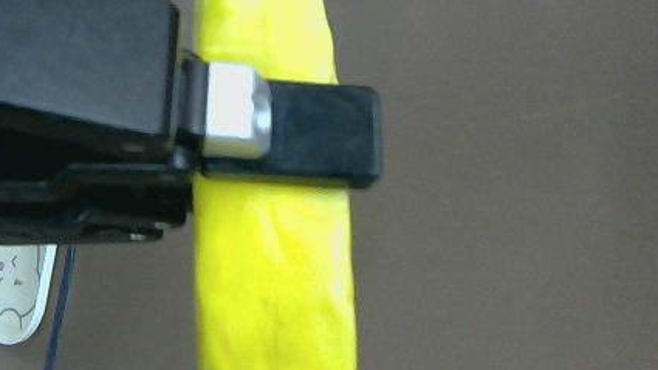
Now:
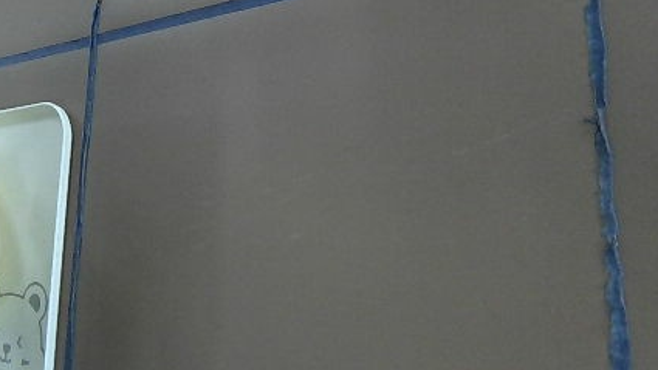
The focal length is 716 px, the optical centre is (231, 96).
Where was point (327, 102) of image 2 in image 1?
[383, 46]
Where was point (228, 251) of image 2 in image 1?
hidden
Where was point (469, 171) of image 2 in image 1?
[539, 137]
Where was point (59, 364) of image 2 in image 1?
[54, 289]
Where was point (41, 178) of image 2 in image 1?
hidden
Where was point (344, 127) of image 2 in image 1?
[399, 75]
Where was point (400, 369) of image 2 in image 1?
[431, 339]
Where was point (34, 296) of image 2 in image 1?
hidden
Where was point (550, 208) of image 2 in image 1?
[628, 188]
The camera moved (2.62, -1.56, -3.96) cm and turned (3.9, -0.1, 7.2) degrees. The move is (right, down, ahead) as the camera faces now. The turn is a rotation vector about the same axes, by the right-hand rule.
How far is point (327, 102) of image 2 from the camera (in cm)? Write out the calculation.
Match in image 1: (383, 46)
Lens distortion: small
Corrected for the turn = (383, 46) rotated by (-3.9, 0.1, -7.2) degrees = (379, 76)
Disparity in x = 379 - 327 = 52 px
Pixels from centre = 379 - 231 = 148 px
Depth = (focal length × move right - pixels from centre × move ahead) / disparity = (716 × 2.62 - 148 × (-3.96)) / 52 = (1875.92 - (-586.08)) / 52 = 2462 / 52 = 47.3 cm
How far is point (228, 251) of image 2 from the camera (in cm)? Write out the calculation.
Match in image 1: hidden, so can't triangulate
Depth ≈ 49.4 cm
